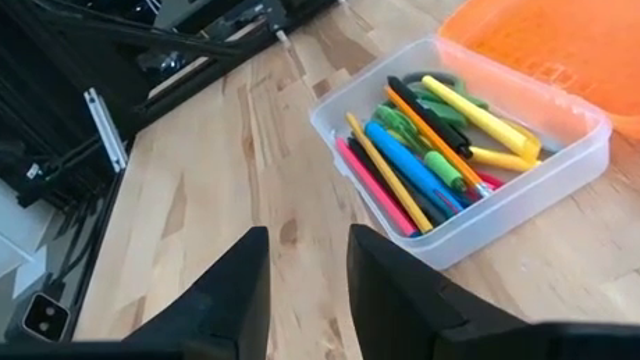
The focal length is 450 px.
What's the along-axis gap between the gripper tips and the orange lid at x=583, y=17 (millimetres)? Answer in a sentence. The axial distance from the jaws to the orange lid at x=583, y=17 is 265 mm.
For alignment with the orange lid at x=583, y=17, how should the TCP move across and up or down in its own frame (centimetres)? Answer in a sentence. To line the gripper up with the orange lid at x=583, y=17 in its own frame, it should move 23.3 cm to the right and 4.2 cm up.
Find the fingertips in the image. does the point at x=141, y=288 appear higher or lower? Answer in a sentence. In the image, the point at x=141, y=288 appears lower than the fingertips.
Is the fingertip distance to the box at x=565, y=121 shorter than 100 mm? No.
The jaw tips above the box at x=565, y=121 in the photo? No.
